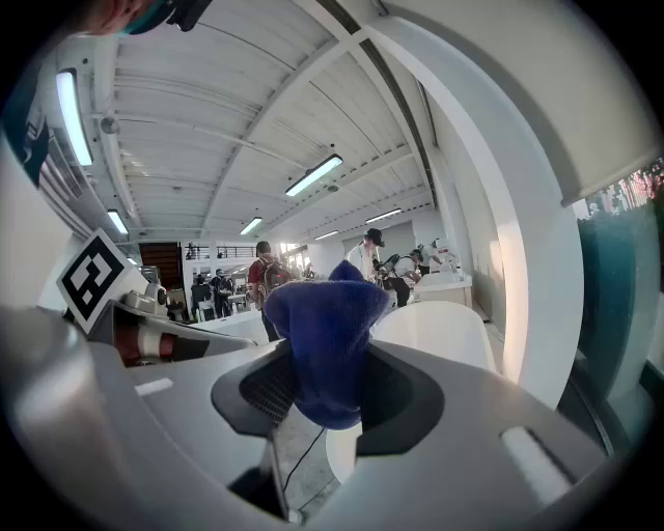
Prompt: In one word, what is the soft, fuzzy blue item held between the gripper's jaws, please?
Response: Cloth

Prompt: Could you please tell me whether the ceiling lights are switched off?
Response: No, they are on.

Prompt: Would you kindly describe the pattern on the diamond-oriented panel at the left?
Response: It has a blocky black-and-white pattern of squares, like a printed marker.

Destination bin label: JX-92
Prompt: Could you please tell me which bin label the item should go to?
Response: JX-92

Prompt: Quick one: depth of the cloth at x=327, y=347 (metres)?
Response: It's roughly 0.07 m from the lens.

